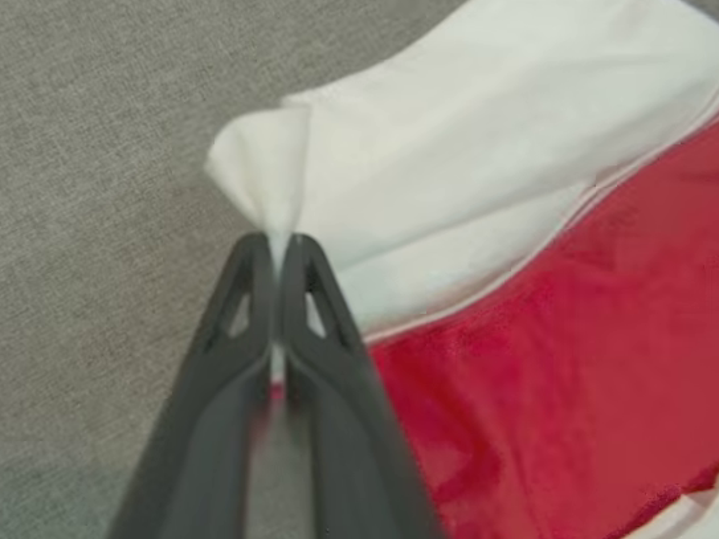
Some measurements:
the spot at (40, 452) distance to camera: 19.4 centimetres.
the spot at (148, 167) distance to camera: 21.0 centimetres.
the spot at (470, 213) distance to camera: 12.9 centimetres.
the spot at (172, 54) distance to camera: 21.7 centimetres.
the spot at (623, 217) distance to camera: 24.2 centimetres.
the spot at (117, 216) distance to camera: 20.6 centimetres.
